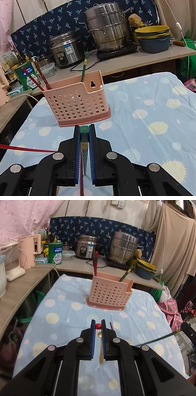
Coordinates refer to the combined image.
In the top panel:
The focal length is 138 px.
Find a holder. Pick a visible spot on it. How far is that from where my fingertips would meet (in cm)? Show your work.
Where the fingertips would meet: pixel (86, 133), depth ~ 12.9 cm
Holder: pixel (77, 101), depth ~ 41.2 cm
Ahead = object depth - fingertip depth = 41.2 - 12.9 = 28.3 cm
Right of the fingertips ~ -2.3 cm
Down from the fingertips ~ -1.7 cm
Distance = sqrt(ahead**2 + right**2 + down**2) = sqrt(28.3**2 + (-2.3)**2 + (-1.7)**2) = 28.4 cm
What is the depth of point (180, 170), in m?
0.201
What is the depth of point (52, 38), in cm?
96.3
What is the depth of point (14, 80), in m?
1.005
